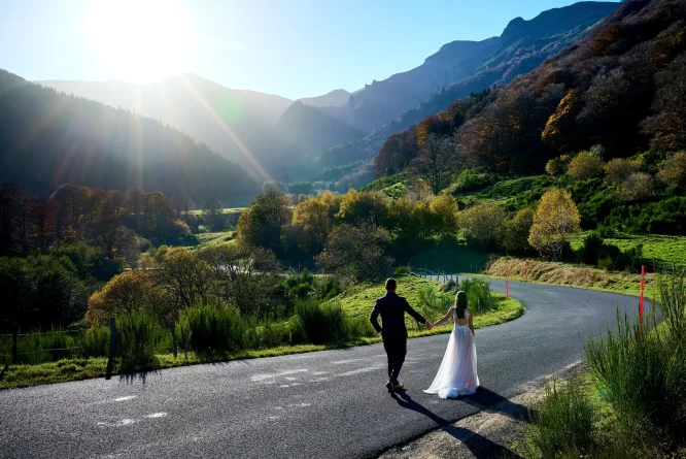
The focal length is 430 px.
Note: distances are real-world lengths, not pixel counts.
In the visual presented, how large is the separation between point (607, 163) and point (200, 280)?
5624 cm

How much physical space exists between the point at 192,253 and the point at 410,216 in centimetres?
3183

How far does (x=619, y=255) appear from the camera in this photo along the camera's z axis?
1298 inches

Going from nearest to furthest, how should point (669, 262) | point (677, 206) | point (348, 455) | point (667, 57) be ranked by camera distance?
point (348, 455) → point (669, 262) → point (677, 206) → point (667, 57)

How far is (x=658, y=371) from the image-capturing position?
515cm

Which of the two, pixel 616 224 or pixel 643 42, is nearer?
pixel 616 224

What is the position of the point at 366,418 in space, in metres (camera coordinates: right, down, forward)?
(0.35, 2.85, 6.49)

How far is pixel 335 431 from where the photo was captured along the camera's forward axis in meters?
5.94

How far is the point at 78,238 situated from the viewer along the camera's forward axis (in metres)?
74.4

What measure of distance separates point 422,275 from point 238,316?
32.9m

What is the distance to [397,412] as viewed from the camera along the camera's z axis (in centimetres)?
678

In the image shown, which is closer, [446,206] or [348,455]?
[348,455]

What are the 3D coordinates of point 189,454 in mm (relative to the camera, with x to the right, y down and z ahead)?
(-1861, 2713, 5184)

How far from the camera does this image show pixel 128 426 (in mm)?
6039

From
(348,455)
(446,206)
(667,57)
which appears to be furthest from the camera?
(667,57)

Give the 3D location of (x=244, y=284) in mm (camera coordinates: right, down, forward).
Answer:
(-7430, 4124, 32406)

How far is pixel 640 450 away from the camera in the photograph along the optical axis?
443 cm

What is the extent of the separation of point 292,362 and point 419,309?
53.0 feet

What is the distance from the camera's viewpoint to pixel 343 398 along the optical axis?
7402mm

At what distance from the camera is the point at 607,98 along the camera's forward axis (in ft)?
226

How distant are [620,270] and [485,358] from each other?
1089 inches

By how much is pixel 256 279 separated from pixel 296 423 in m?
29.9

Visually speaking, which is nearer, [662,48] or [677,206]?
[677,206]
